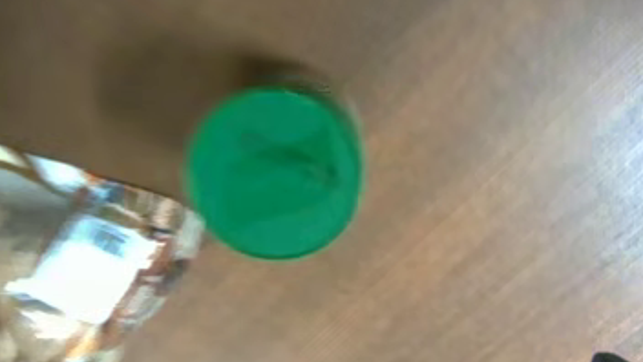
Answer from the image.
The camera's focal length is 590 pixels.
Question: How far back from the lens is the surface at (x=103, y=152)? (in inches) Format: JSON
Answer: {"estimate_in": 12.0}

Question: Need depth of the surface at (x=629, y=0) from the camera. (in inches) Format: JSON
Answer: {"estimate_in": 10.7}

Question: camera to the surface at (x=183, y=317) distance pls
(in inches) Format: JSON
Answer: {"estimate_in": 13.0}

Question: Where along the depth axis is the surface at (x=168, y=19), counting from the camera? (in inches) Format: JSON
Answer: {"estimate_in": 11.2}

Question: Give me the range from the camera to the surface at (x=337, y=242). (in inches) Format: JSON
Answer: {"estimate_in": 12.2}

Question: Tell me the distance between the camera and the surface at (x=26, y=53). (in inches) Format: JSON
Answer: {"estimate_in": 11.5}

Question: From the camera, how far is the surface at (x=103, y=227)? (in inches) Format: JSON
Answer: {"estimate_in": 11.6}

